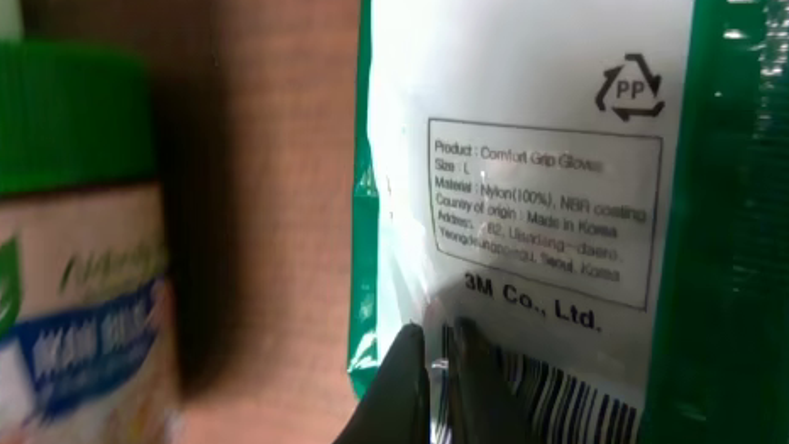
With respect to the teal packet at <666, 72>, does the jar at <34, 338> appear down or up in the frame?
down
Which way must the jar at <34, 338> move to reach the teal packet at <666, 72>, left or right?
right
